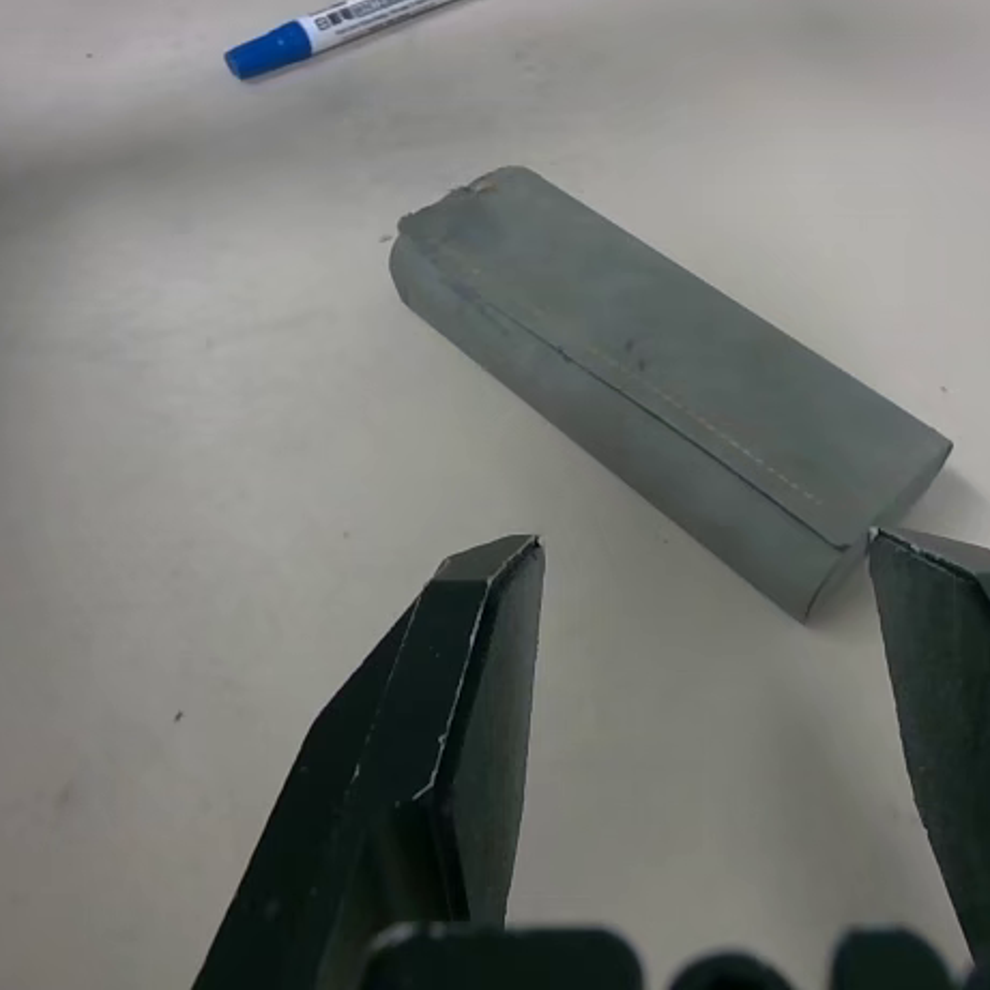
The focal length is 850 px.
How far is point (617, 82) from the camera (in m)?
0.292
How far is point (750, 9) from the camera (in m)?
0.321
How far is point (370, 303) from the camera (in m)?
0.235
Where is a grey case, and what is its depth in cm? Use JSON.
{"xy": [664, 379], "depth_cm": 18.5}
